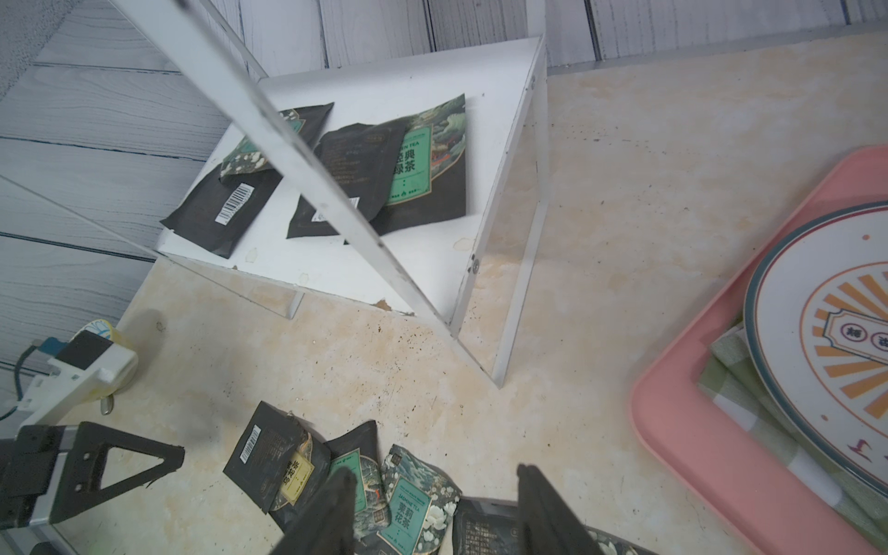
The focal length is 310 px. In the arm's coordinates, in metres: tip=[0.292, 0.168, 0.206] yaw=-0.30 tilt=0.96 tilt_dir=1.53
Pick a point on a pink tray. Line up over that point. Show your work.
Pink tray: at (673, 432)
Going straight down, the gripper lands at: (517, 463)
Error right in the picture ≈ 0.117 m
Error up in the picture ≈ 0.021 m
Picture right, in the arm's axes = (cos(yaw), sin(yaw)) = (cos(-0.30), sin(-0.30)) = (0.955, -0.296)
Picture up, in the arm's axes = (-sin(yaw), cos(yaw)) = (0.296, 0.955)
Move = error right · picture right + error up · picture up = 0.117 · (0.955, -0.296) + 0.021 · (0.296, 0.955) = (0.118, -0.015) m
Goal = tip + move = (0.292, 0.168) + (0.118, -0.015) = (0.410, 0.153) m
Distance to move = √(0.118² + (-0.015)²) = 0.119 m
Lined up before moving (within 0.02 m)? 0.119 ≥ 0.02, so no
